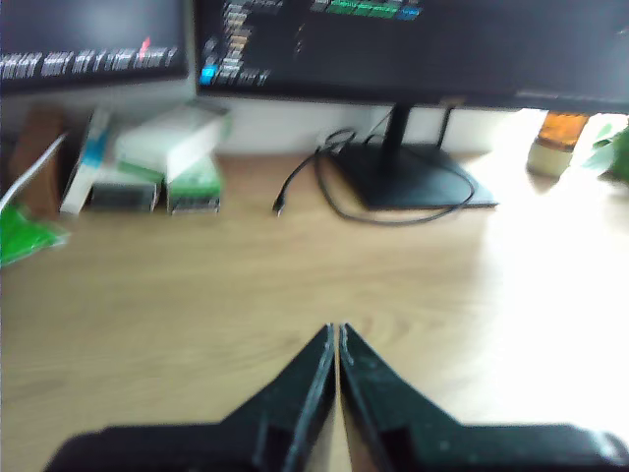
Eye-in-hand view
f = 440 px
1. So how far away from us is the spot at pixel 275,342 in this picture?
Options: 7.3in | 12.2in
12.2in
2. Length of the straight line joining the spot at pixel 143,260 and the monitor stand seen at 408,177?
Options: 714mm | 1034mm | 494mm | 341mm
341mm
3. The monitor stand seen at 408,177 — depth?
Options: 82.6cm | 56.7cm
56.7cm
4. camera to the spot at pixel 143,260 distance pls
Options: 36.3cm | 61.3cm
36.3cm
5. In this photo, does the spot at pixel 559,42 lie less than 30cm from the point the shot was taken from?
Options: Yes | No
No
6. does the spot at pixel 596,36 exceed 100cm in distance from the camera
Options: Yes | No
No
